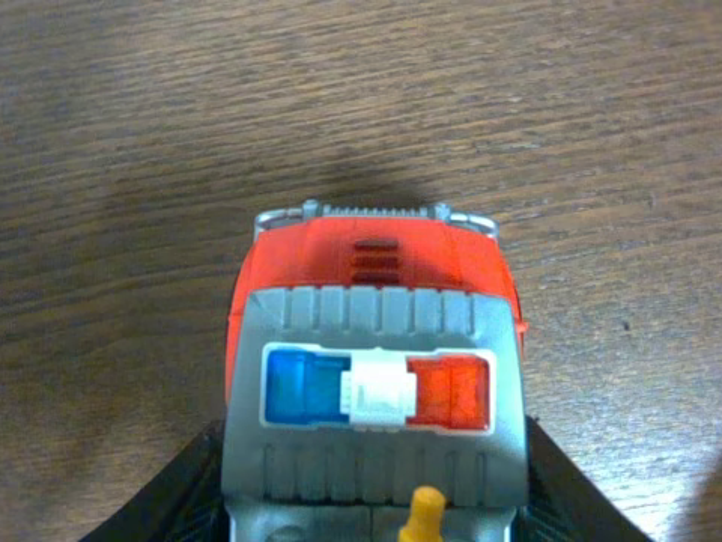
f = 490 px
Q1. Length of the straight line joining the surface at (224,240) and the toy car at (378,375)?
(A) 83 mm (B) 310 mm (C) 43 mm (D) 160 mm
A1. (A) 83 mm

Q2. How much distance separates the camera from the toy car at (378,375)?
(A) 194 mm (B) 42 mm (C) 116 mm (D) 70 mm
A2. (D) 70 mm

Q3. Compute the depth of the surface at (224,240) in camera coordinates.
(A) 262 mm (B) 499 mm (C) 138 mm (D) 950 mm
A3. (C) 138 mm

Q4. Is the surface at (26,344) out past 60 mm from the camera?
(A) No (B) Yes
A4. (B) Yes

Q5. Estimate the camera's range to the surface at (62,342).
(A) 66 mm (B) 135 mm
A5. (B) 135 mm

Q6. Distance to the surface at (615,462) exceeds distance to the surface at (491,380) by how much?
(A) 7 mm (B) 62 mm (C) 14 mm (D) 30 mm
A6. (B) 62 mm

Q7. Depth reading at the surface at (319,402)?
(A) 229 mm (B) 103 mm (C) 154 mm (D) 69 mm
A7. (D) 69 mm

